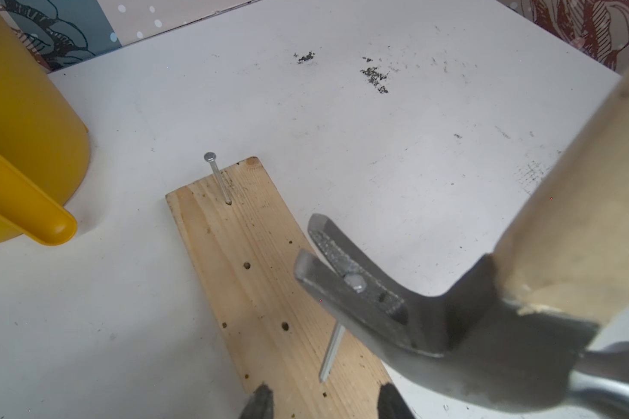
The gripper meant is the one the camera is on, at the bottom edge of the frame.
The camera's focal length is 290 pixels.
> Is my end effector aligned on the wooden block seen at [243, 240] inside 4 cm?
No.
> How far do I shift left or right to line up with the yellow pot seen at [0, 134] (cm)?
Left 21.3 cm.
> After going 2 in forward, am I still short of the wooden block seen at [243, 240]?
Yes.
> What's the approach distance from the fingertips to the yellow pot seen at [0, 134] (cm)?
13.5 cm.
